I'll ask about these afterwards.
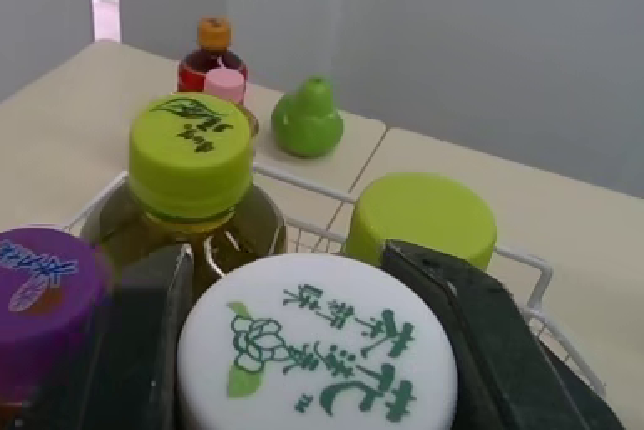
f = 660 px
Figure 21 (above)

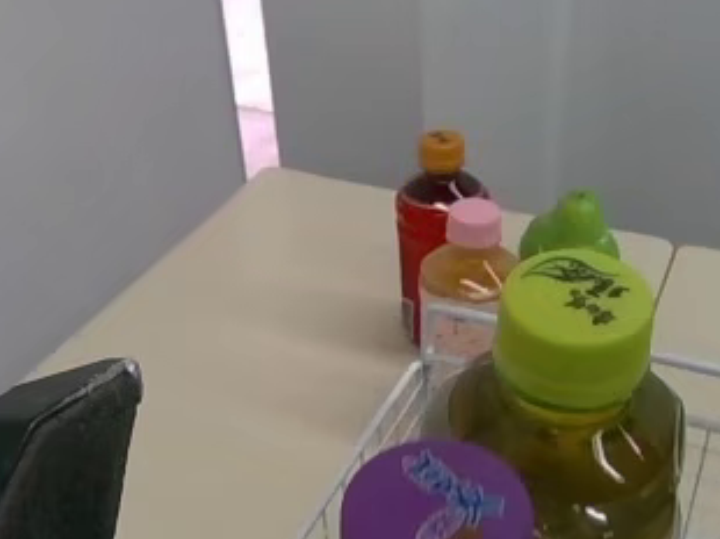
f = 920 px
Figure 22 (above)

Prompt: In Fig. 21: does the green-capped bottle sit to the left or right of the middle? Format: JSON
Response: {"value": "left"}

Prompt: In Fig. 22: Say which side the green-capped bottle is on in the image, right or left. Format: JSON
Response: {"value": "right"}

